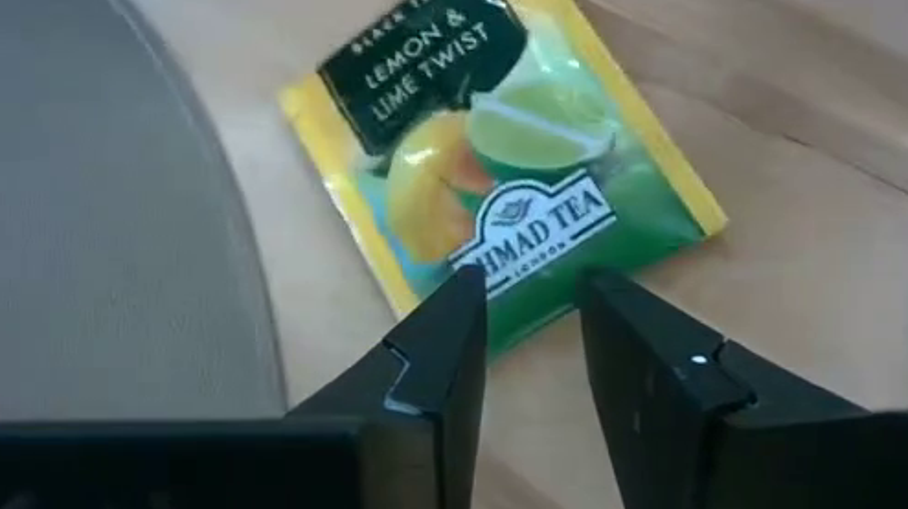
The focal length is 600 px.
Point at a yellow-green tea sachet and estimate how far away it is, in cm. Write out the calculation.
Location: (500, 162)
Endpoints: (384, 15), (574, 281)
Size in the image = √((574 − 384)² + (281 − 15)²) = 327 px
True size ≈ 7.3 cm
Distance from the camera = focal length × true size / size in the image = 600 × 7.3 / 327 = 13.4 cm
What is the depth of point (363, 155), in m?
0.14
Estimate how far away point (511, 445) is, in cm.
12.1
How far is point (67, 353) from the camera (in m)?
0.16
